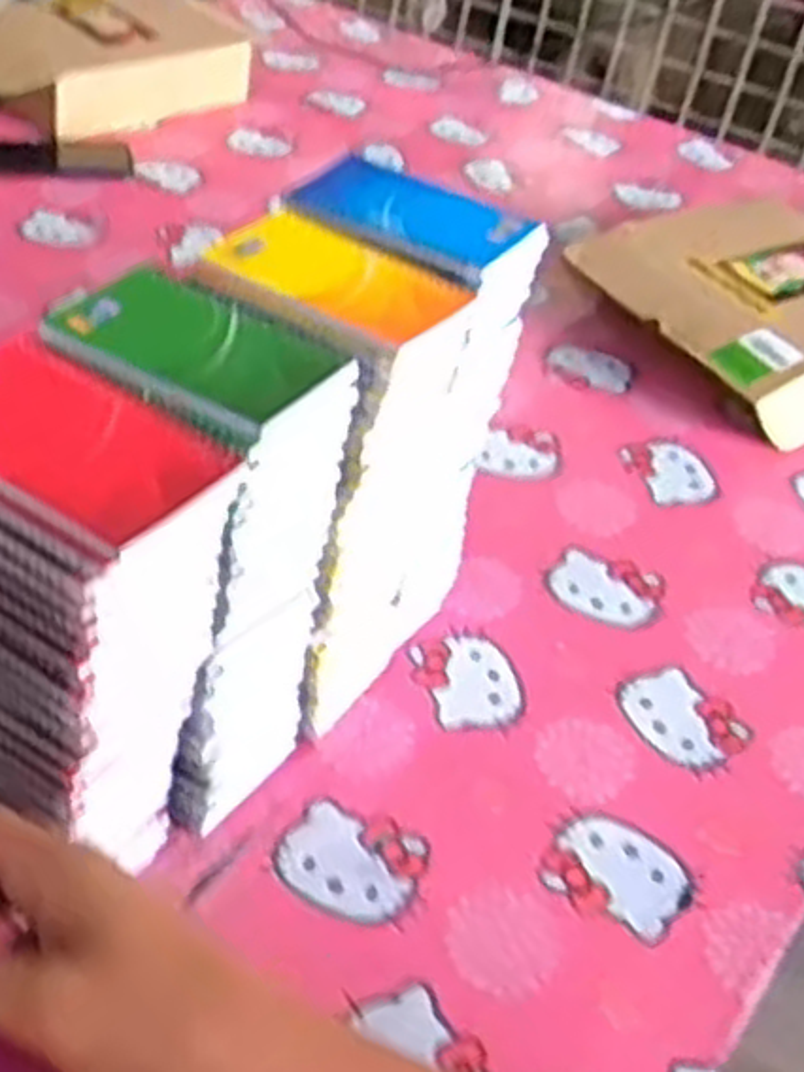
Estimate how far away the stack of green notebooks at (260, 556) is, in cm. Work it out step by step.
Opposite edges: (138, 266), (272, 772)
Physical size ≈ 28.4 cm
Size in the image = √((272 − 138)² + (772 − 266)²) = 523 px
Focal length ≈ 1310 px
Depth = focal length × physical size ÷ size in the image = 1310 × 28.4 ÷ 523 = 71.1 cm
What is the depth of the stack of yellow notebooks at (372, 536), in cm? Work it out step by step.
Opposite edges: (268, 210), (379, 671)
Physical size ≈ 28.2 cm
Size in the image = √((379 − 268)² + (671 − 210)²) = 474 px
Depth = focal length × physical size ÷ size in the image = 1310 × 28.2 ÷ 474 = 77.9 cm
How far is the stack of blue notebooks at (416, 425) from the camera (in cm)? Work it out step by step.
Opposite edges: (359, 158), (398, 593)
Physical size ≈ 27.8 cm
Size in the image = √((398 − 359)² + (593 − 158)²) = 437 px
Depth = focal length × physical size ÷ size in the image = 1310 × 27.8 ÷ 437 = 83.3 cm
